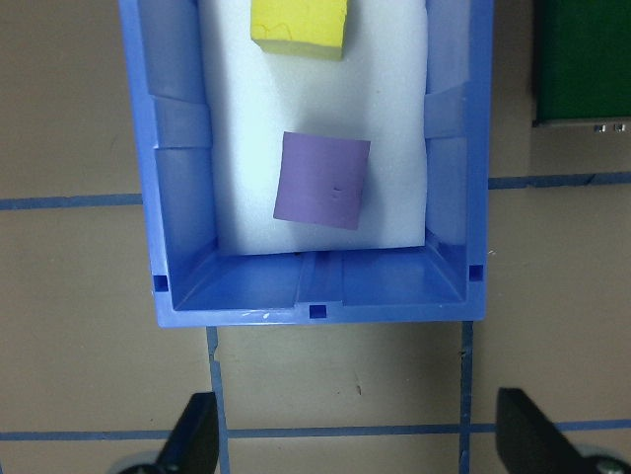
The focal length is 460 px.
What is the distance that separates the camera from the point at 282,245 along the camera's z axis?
1.240ft

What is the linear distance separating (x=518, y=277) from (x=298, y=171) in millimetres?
234

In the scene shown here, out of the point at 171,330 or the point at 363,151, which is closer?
the point at 363,151

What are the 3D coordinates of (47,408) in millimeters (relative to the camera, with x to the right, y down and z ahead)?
(-276, 173, 462)

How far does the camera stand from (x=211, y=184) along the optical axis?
0.366 meters

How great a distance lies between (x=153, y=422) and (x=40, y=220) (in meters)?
0.224

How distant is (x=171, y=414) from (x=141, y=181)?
0.286 metres

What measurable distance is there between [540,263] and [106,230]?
1.290 feet

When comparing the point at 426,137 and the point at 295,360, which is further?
the point at 295,360

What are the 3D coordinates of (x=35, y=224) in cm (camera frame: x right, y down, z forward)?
(-26.2, -1.2, 42.0)

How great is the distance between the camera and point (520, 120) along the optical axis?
38.1 cm

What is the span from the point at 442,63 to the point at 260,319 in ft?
0.675

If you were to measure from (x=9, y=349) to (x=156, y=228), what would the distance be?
0.967ft

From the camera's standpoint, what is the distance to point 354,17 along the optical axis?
0.342 m

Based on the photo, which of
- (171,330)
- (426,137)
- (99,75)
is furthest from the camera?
(171,330)

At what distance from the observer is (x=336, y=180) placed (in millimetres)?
306

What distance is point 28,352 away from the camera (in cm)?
44.9

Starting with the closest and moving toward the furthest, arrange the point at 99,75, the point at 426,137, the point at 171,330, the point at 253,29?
the point at 253,29, the point at 426,137, the point at 99,75, the point at 171,330

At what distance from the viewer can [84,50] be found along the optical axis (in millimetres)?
384

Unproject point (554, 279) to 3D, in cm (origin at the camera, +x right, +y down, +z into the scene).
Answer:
(21.1, 3.8, 40.9)

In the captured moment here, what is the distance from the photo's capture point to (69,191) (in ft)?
1.350

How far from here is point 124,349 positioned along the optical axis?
444mm
